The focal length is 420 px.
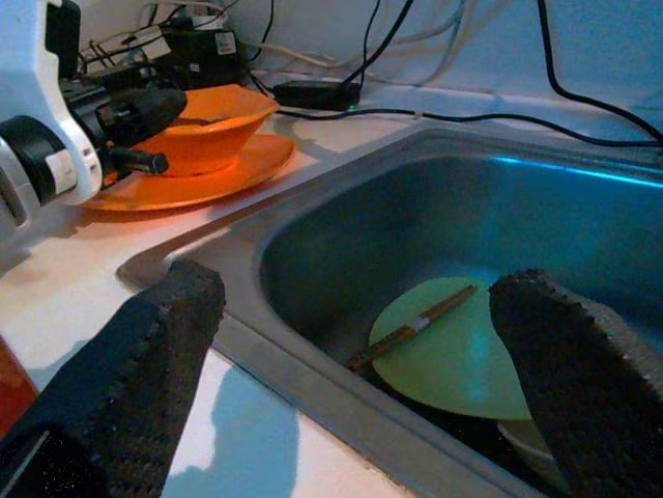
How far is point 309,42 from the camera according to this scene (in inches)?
26.24

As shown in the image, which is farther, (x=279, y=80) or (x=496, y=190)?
(x=279, y=80)

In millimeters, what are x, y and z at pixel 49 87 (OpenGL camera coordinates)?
(-152, 84, -222)

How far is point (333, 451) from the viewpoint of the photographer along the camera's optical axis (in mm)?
163

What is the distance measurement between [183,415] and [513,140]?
18.93 inches

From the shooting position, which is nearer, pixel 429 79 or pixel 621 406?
pixel 621 406

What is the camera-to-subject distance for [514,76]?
0.495 meters

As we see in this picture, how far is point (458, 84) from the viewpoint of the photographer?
54.4 cm

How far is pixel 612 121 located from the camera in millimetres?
442

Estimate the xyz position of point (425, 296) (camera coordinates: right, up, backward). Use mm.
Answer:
(107, -59, -480)

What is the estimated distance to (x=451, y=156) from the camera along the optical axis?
0.458 meters

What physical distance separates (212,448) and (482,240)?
0.394 meters

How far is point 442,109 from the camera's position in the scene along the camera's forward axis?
56.0cm

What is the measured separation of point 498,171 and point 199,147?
0.307m

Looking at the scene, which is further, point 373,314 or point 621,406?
point 373,314

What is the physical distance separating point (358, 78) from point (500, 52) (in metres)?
0.209

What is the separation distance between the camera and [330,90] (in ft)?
2.041

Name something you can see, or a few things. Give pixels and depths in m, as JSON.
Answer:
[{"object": "brown stick-like utensil", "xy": [414, 324], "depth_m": 0.431}, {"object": "orange plate", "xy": [185, 184], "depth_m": 0.371}]
